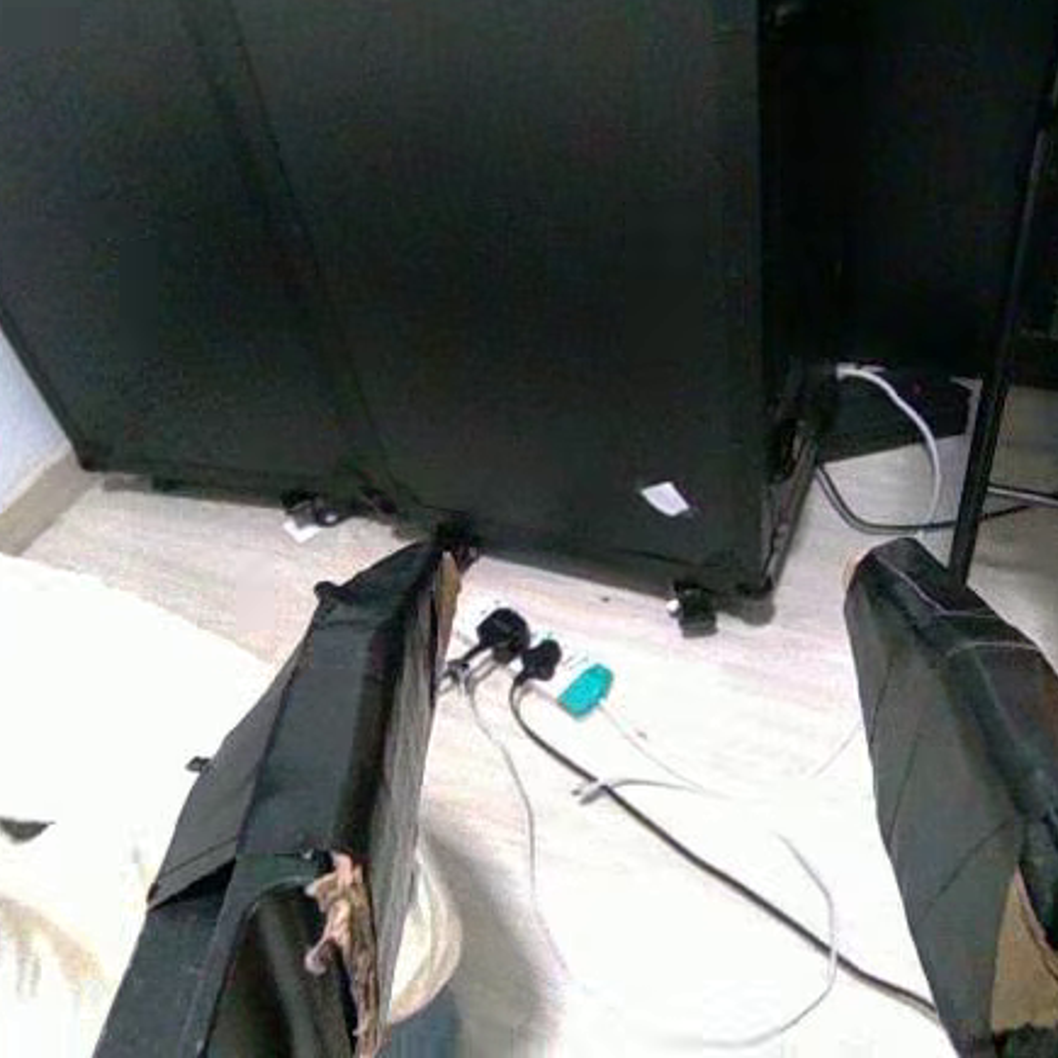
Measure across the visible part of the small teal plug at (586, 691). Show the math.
Real size ~ 5.8 cm
Edges: (566, 712), (609, 669)
Apparent size = sqrt((609 - 566)**2 + (712 - 669)**2) = 61 px
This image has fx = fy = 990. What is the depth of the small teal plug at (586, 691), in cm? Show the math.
Depth = focal length * real size / apparent size = 990 * 5.8 / 61 = 94.1 cm
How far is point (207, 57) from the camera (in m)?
0.766
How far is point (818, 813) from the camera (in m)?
0.839
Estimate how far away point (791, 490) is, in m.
0.970
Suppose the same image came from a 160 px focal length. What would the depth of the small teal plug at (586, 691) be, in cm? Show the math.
Depth = focal length * real size / apparent size = 160 * 5.8 / 61 = 15.2 cm
